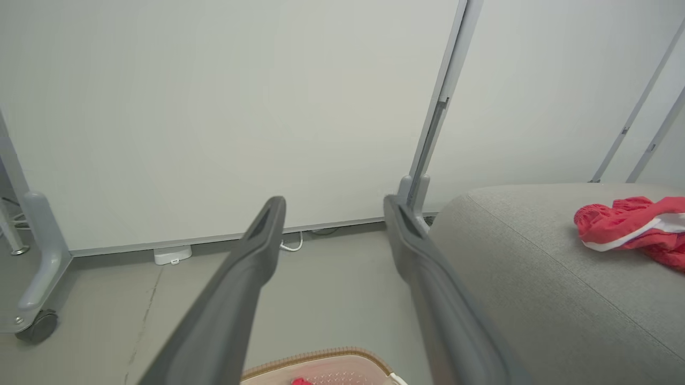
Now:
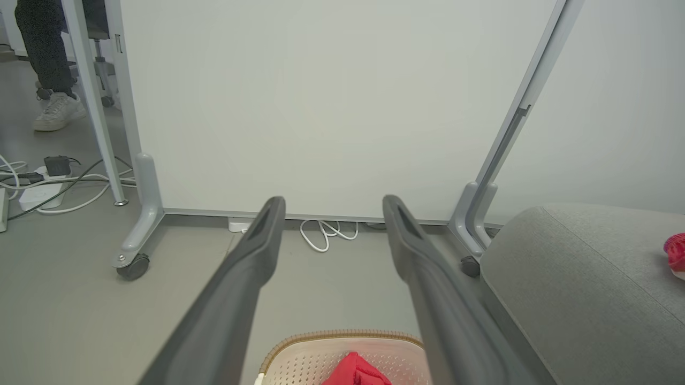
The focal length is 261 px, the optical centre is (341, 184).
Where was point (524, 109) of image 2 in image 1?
[444, 102]
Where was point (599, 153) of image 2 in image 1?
[514, 135]
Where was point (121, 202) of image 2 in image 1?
[19, 250]
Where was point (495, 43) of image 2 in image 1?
[408, 41]
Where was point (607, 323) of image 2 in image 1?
[534, 300]
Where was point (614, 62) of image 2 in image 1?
[517, 52]
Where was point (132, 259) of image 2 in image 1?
[34, 318]
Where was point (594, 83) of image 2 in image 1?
[502, 72]
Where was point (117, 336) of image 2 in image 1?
out of view
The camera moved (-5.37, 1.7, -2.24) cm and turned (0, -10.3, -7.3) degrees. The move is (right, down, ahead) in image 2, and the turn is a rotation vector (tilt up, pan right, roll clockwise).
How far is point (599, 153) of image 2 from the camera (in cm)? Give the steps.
Match in image 1: (514, 135)
Lens distortion: too large to triangulate
Estimated depth ≈ 85.2 cm
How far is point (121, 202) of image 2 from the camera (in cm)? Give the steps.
Match in image 1: (19, 250)
Lens distortion: too large to triangulate
Estimated depth ≈ 83.1 cm
